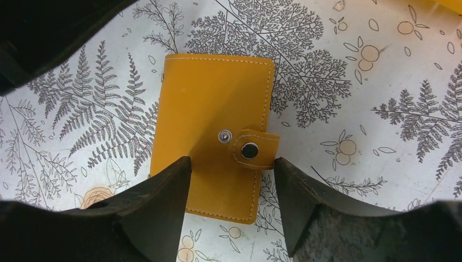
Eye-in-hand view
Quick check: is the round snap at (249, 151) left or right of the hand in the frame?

right

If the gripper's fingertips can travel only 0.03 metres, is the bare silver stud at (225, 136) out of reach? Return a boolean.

false

